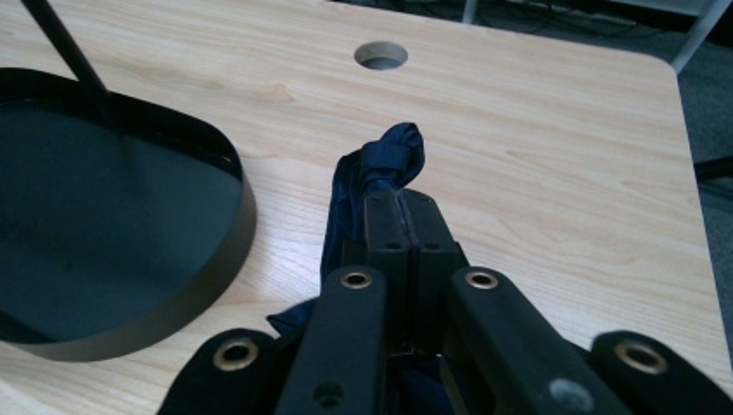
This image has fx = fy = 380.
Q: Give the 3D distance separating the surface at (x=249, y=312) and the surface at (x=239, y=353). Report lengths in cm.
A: roughly 14.7 cm
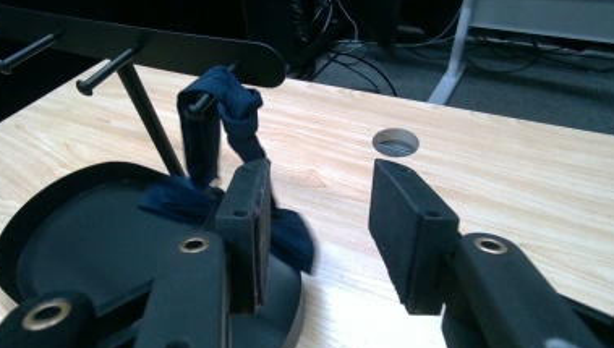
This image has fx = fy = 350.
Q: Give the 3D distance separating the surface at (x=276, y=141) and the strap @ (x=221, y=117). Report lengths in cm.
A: roughly 24.6 cm
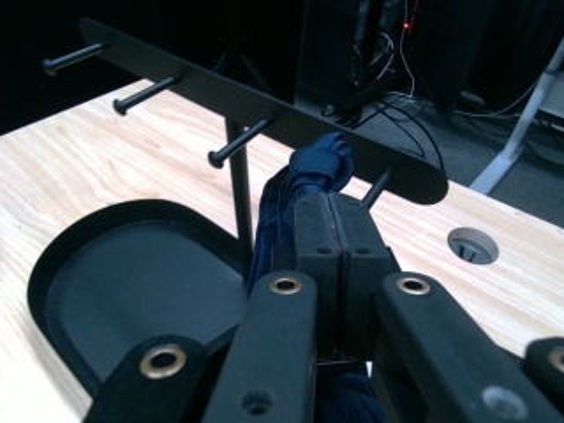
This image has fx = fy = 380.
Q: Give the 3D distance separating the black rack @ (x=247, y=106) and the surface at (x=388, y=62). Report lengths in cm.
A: roughly 174.0 cm
